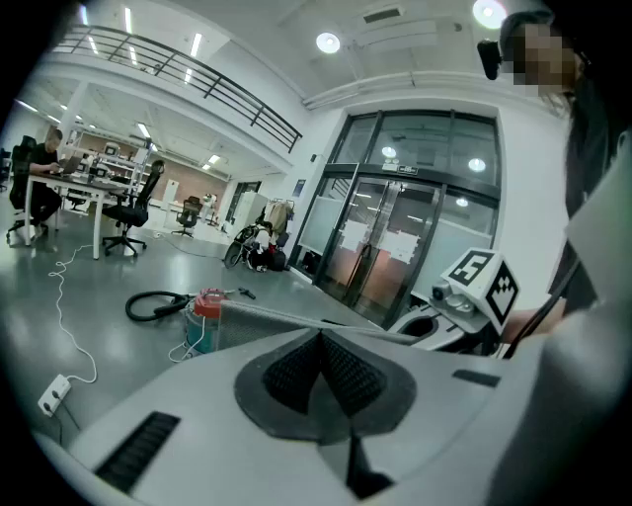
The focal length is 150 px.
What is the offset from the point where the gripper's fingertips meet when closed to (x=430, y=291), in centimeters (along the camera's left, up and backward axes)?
(-160.4, -49.3, -173.6)

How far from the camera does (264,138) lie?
291.6cm

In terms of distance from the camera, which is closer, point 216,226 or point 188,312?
point 188,312

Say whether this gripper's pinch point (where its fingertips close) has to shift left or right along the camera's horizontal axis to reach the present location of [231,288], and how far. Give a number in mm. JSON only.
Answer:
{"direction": "left", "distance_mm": 1110}

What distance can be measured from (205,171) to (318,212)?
6617 mm

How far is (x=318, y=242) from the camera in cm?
326.3

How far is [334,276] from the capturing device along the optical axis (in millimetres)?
2887

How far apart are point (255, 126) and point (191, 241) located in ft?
10.515

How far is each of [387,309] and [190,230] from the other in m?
5.306

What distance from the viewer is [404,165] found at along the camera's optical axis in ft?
7.271

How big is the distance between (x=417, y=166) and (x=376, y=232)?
59.67 inches

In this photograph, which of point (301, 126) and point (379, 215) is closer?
point (379, 215)

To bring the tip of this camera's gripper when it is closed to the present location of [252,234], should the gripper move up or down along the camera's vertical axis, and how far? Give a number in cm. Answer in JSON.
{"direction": "up", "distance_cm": 37.9}

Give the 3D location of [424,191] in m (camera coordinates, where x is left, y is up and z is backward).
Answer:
(-1.720, 1.023, -2.046)

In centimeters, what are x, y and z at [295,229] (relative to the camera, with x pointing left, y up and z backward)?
(54.2, 55.4, -342.0)

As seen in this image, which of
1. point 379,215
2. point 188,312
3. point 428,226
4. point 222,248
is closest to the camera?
point 188,312

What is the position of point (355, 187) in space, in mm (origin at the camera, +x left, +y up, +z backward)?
(-733, 1355, -2855)

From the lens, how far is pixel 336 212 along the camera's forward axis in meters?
3.097

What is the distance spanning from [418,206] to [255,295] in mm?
2764

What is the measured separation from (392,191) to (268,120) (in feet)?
12.135

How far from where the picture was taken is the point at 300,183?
11.190 ft

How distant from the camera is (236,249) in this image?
2355 mm

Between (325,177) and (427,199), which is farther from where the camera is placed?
(325,177)

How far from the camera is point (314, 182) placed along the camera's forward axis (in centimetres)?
333.8

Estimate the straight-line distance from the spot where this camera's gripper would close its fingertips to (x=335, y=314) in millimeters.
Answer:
2201

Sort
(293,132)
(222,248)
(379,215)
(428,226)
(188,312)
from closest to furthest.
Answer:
(188,312) < (428,226) < (379,215) < (222,248) < (293,132)

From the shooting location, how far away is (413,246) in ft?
6.847
